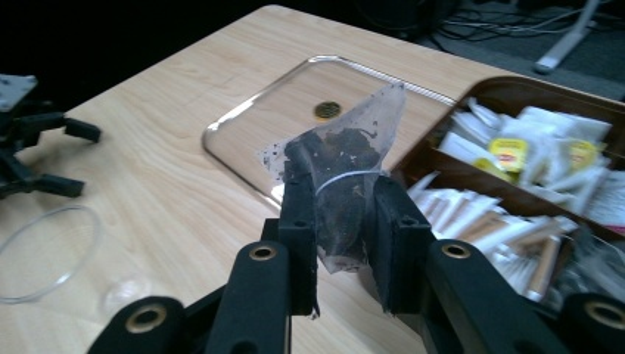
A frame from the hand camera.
<question>In this image, is the yellow sachet labels narrower than 17 mm?</question>
<answer>No.</answer>
<question>If you measured straight from the pyramid tea bag at pixel column 341, row 173 to the yellow sachet labels at pixel column 509, row 152 with a ruler, what would you get, in millimetres? Digits only.</question>
<answer>242</answer>
<question>Now determine: the yellow sachet labels or the pyramid tea bag, which is farther from the camera?</question>
<answer>yellow sachet labels</answer>
